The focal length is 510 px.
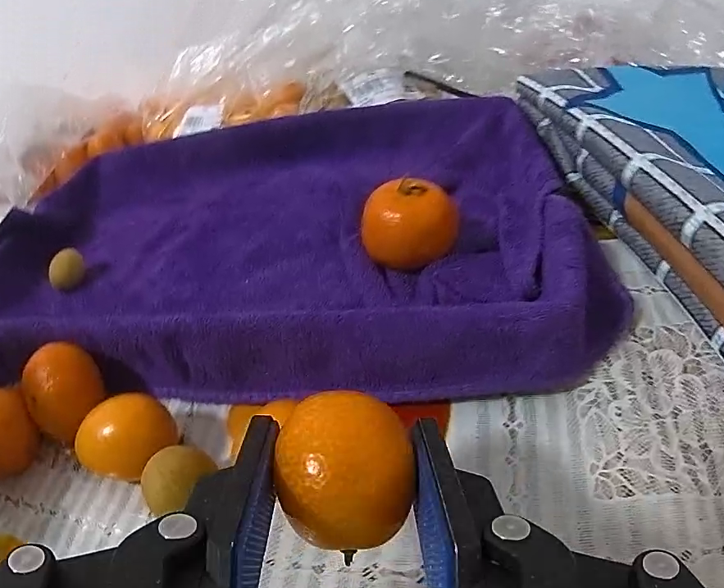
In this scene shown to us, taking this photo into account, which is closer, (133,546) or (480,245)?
(133,546)

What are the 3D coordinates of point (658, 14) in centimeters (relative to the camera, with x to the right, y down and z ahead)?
(27.3, -25.6, 35.1)

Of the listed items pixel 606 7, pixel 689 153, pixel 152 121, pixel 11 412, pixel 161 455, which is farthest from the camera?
pixel 152 121

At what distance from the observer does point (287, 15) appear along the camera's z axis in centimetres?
41.4

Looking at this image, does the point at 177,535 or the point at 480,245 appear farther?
the point at 480,245

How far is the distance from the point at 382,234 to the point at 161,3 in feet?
1.37

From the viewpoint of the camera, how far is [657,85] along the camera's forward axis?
26.6 cm

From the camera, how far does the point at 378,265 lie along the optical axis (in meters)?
0.23

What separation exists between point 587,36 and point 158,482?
1.382ft

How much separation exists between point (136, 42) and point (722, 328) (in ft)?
1.87

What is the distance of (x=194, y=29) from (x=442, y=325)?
449 mm

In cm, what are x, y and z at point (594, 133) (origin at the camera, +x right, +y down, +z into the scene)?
(11.3, -7.8, 21.8)

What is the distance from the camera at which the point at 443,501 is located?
84 mm

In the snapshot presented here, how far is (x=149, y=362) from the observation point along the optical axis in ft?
0.61

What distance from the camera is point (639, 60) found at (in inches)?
13.45

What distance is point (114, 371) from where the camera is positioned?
0.19 metres

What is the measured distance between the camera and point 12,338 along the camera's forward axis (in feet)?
0.65

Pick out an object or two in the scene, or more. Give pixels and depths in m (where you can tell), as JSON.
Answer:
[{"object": "mandarin", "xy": [409, 223], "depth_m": 0.209}, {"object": "pale yellow-green fruit", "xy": [177, 477], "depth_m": 0.143}, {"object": "lace tablecloth", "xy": [622, 467]}]
